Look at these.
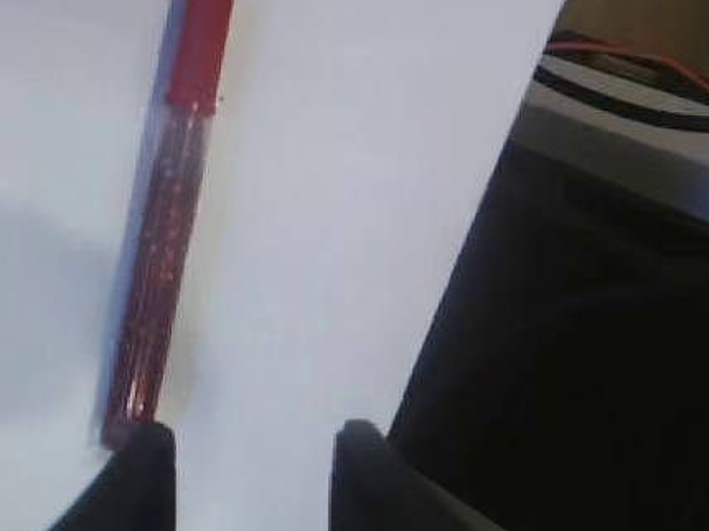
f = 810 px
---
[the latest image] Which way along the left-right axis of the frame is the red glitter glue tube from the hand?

left

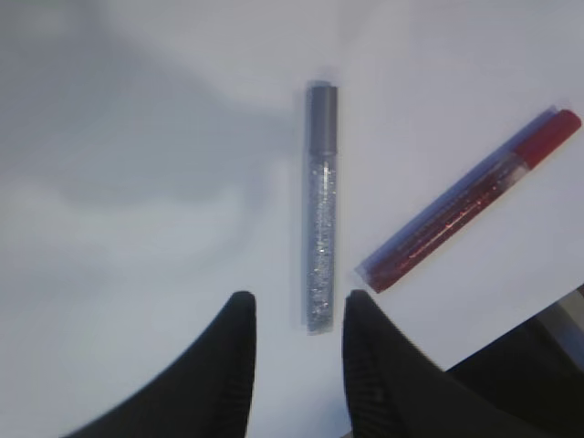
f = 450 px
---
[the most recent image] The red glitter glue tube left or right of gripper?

right

